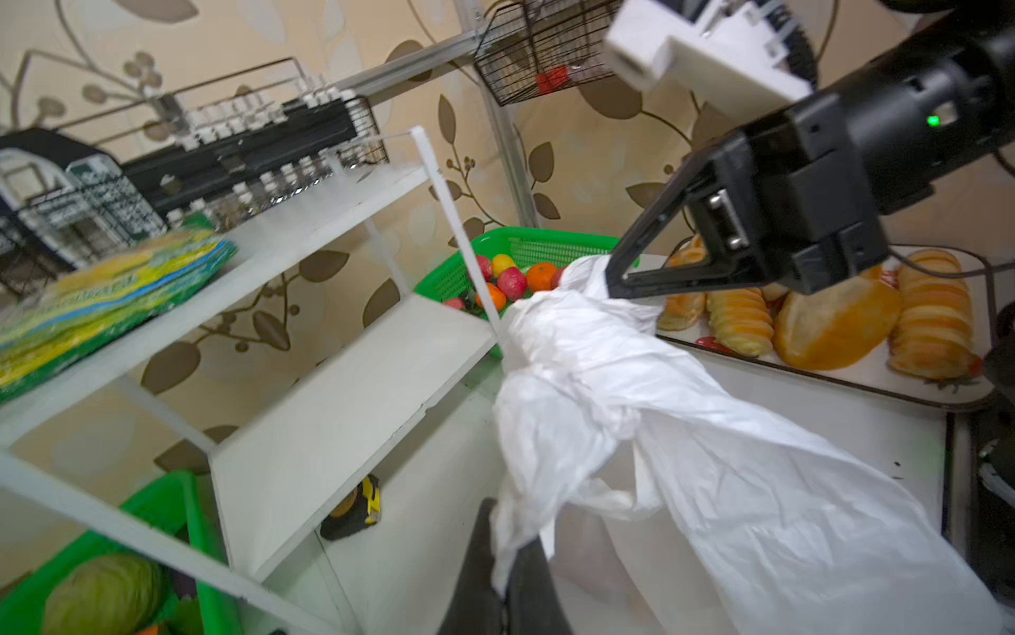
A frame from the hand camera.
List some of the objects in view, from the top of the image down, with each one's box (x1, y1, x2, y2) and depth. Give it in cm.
green plastic basket: [414, 227, 619, 302], 71.9 cm
orange fruit: [526, 262, 557, 292], 64.9 cm
white metal shelf: [210, 294, 495, 580], 32.7 cm

